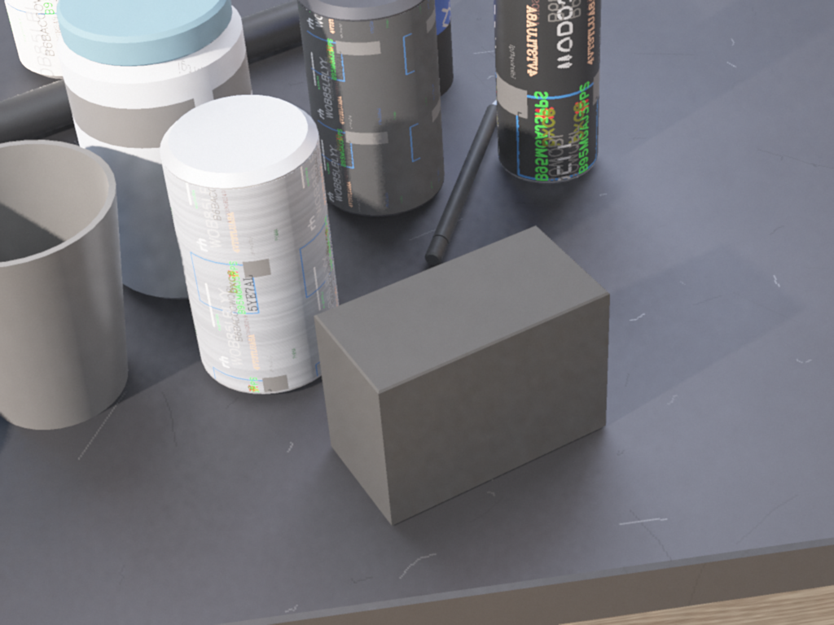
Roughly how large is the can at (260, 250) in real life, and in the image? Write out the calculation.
Physical size ~ 13.3 cm
Opposite edges: (230, 97), (288, 390)
Apparent size = sqrt((288 - 230)**2 + (390 - 97)**2) = 299 px
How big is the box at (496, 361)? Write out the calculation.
Physical size ~ 12.7 cm
Opposite edges: (329, 430), (608, 316)
Apparent size = sqrt((608 - 329)**2 + (430 - 316)**2) = 301 px
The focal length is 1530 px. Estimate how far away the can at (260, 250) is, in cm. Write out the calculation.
Distance from the camera = focal length * physical size / apparent size = 1530 * 13.3 / 299 = 68.1 cm
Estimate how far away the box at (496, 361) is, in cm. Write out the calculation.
Distance from the camera = focal length * physical size / apparent size = 1530 * 12.7 / 301 = 64.6 cm
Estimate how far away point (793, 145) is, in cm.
81.6
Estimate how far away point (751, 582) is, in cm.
61.8
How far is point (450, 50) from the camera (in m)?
0.868
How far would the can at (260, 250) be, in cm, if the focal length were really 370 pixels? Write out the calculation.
Distance from the camera = focal length * physical size / apparent size = 370 * 13.3 / 299 = 16.5 cm
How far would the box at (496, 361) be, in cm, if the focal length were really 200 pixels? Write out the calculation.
Distance from the camera = focal length * physical size / apparent size = 200 * 12.7 / 301 = 8.4 cm
